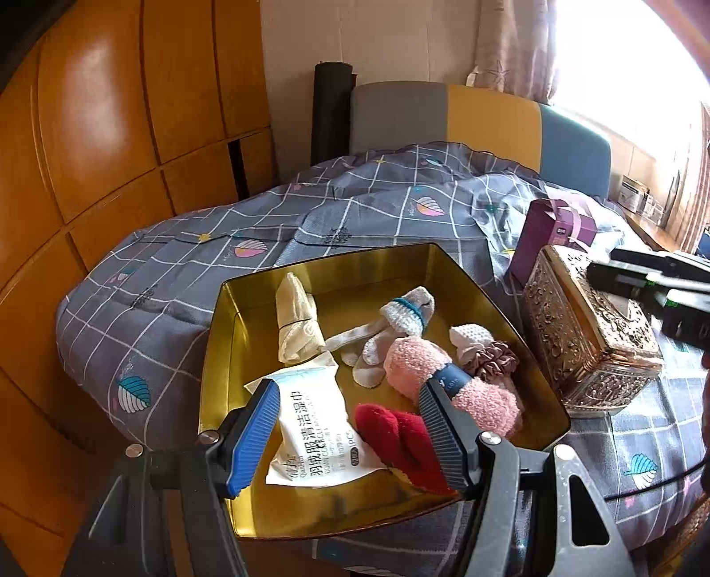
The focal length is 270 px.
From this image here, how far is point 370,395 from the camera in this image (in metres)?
0.241

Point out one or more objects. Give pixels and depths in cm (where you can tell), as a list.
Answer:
- wipes packet (311,426): 18.4 cm
- gold tin (311,511): 16.8 cm
- red sock (400,440): 17.5 cm
- scrunchie (495,362): 21.0 cm
- ornate box (590,337)
- pink dishcloth roll (448,386)

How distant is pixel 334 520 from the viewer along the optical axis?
162 mm

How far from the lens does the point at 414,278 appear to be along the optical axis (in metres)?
0.365

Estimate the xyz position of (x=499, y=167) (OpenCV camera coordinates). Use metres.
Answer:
(0.539, -0.507, 0.770)

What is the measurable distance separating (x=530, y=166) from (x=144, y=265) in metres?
1.250

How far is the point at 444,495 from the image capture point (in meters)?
0.168

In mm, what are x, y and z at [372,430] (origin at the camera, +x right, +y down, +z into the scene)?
(18, 90, 190)

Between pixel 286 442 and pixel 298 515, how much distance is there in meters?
0.067

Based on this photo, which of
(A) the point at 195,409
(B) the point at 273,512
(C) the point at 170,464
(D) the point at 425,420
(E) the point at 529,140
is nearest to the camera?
(C) the point at 170,464

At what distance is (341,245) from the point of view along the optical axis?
1.461 feet

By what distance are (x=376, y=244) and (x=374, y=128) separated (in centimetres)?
75.2

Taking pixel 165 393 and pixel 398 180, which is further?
pixel 398 180

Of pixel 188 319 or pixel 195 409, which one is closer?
pixel 195 409

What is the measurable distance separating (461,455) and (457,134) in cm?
107.5

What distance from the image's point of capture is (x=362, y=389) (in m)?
0.246

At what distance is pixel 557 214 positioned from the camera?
253 millimetres

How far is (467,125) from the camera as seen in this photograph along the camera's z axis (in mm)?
772
